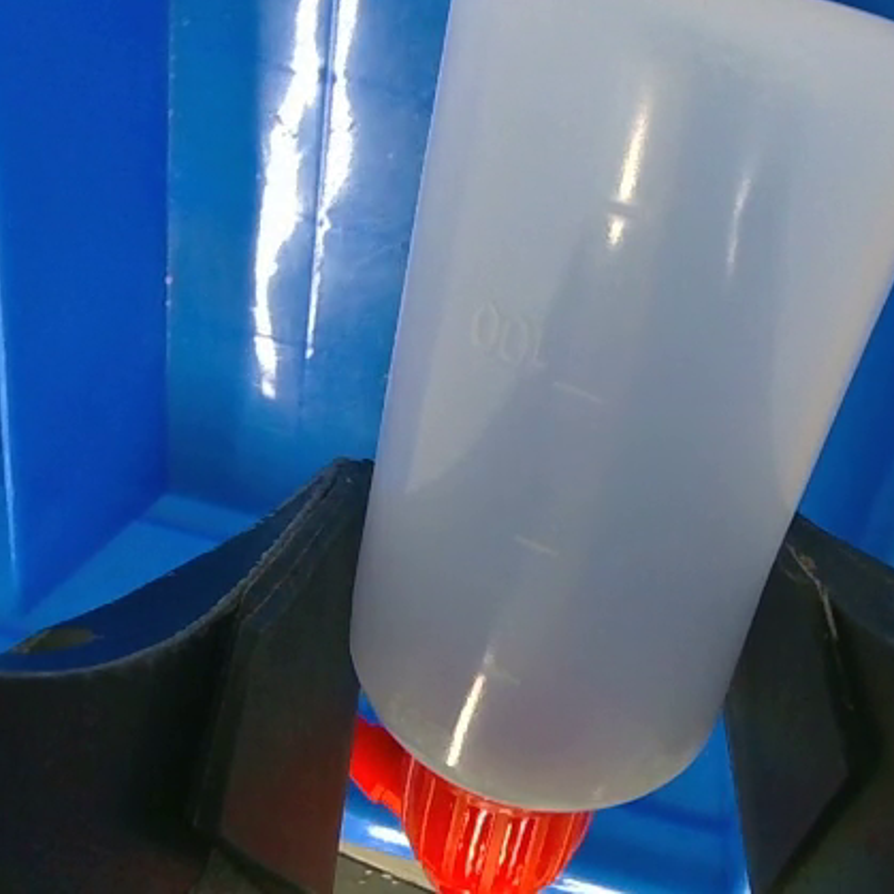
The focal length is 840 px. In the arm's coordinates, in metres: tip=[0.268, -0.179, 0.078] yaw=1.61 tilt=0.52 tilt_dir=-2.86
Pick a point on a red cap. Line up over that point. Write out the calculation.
Red cap: at (493, 841)
Going straight down, the gripper lands at: (537, 489)
Error right in the image ~ -0.002 m
Error up in the image ~ -0.044 m
Image right, in the arm's axes = (cos(yaw), sin(yaw)) = (cos(1.61), sin(1.61)) = (-0.039, 0.999)
Image up, in the arm's axes = (-sin(yaw), cos(yaw)) = (-0.999, -0.039)
Move = error right * image right + error up * image up = -0.002 * (-0.039, 0.999) + (-0.044) * (-0.999, -0.039) = (0.044, 0.000) m
Goal = tip + move = (0.268, -0.179) + (0.044, 0.000) = (0.312, -0.179) m
Distance to move = sqrt(0.044**2 + 0.000**2) = 0.044 m
Lined up already (within 0.02 m)? 0.044 >= 0.02, so no
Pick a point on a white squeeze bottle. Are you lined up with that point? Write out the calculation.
White squeeze bottle: at (641, 361)
Going straight down, the gripper lands at: (537, 489)
Error right in the image ~ 0.018 m
Error up in the image ~ 0.040 m
Image right, in the arm's axes = (cos(yaw), sin(yaw)) = (cos(1.61), sin(1.61)) = (-0.039, 0.999)
Image up, in the arm's axes = (-sin(yaw), cos(yaw)) = (-0.999, -0.039)
Move = error right * image right + error up * image up = 0.018 * (-0.039, 0.999) + 0.040 * (-0.999, -0.039) = (-0.041, 0.016) m
Goal = tip + move = (0.268, -0.179) + (-0.041, 0.016) = (0.227, -0.163) m
Distance to move = sqrt((-0.041)**2 + 0.016**2) = 0.044 m
Lined up (within 0.02 m)? 0.044 >= 0.02, so no
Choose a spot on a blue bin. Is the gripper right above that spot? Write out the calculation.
Blue bin: at (67, 190)
Going straight down, the gripper lands at: (537, 489)
Error right in the image ~ -0.104 m
Error up in the image ~ 0.046 m
Image right, in the arm's axes = (cos(yaw), sin(yaw)) = (cos(1.61), sin(1.61)) = (-0.039, 0.999)
Image up, in the arm's axes = (-sin(yaw), cos(yaw)) = (-0.999, -0.039)
Move = error right * image right + error up * image up = -0.104 * (-0.039, 0.999) + 0.046 * (-0.999, -0.039) = (-0.042, -0.106) m
Goal = tip + move = (0.268, -0.179) + (-0.042, -0.106) = (0.226, -0.285) m
Distance to move = sqrt((-0.042)**2 + (-0.106)**2) = 0.114 m
Lined up (within 0.02 m)? 0.114 >= 0.02, so no
